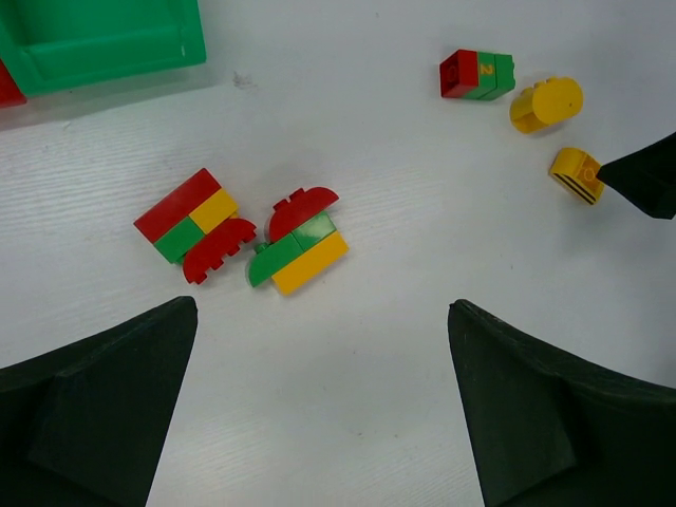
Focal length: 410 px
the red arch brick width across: 2.0 cm
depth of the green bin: 25.7 cm
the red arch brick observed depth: 29.7 cm
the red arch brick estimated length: 5.9 cm
